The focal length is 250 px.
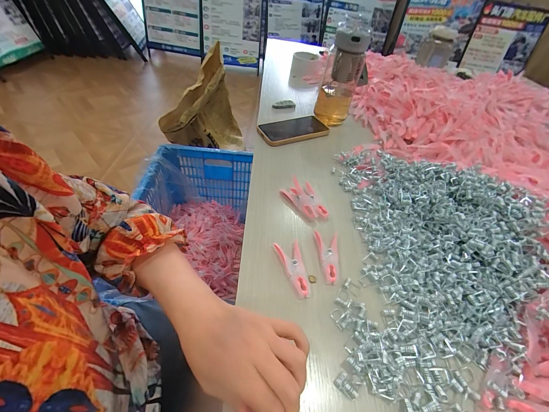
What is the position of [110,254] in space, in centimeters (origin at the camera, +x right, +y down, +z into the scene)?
(-19.3, 5.8, 29.1)

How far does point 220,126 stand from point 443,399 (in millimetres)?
1408

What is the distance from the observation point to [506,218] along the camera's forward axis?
13.63 inches

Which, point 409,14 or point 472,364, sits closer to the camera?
point 472,364

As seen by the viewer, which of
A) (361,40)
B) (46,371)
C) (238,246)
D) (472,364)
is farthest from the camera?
(238,246)

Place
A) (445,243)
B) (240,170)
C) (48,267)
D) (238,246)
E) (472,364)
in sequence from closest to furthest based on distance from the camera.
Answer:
(48,267)
(472,364)
(445,243)
(238,246)
(240,170)

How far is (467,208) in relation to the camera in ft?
1.228

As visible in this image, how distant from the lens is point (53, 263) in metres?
0.228

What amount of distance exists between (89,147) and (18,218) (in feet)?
5.781

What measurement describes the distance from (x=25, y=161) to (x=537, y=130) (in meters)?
0.993

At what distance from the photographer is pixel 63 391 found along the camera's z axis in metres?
0.196

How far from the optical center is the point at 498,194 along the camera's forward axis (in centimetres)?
37.2

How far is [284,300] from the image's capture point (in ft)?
0.990

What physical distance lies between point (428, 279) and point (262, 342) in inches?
9.33

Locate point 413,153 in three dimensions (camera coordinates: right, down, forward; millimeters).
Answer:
(305, -115, 544)

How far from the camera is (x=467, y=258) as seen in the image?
332mm

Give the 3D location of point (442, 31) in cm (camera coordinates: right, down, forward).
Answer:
(62.7, -65.1, 92.9)

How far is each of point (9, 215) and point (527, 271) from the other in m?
0.535

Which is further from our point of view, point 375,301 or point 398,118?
point 398,118

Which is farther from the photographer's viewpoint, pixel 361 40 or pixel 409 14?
pixel 409 14

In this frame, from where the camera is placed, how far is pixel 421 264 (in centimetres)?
33.7

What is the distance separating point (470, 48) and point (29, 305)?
2.935 m

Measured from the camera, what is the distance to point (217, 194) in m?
1.199
